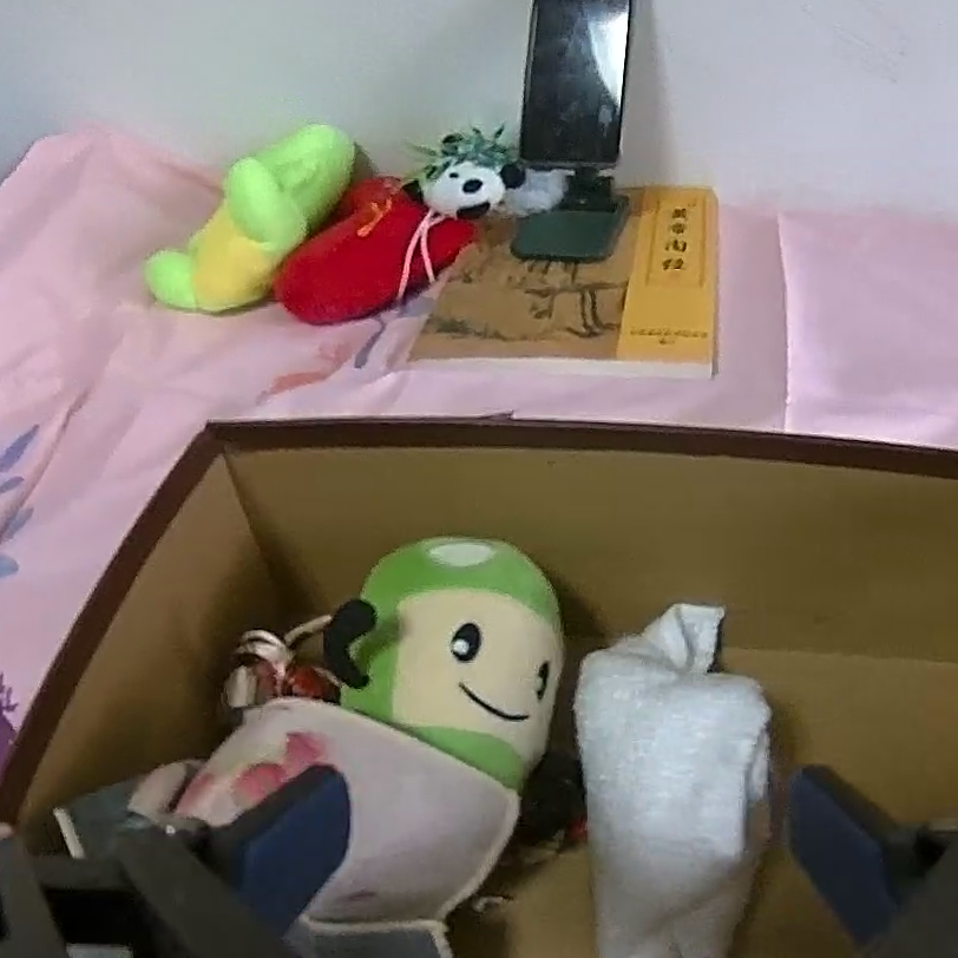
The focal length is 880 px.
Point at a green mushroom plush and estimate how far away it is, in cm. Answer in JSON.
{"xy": [447, 647], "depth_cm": 27.8}
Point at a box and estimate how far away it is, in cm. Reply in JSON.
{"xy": [925, 615], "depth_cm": 33.4}
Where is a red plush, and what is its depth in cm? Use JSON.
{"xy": [362, 263], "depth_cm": 55.9}
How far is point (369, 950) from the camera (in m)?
0.233
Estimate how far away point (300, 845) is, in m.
0.118
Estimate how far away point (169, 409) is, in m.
0.503
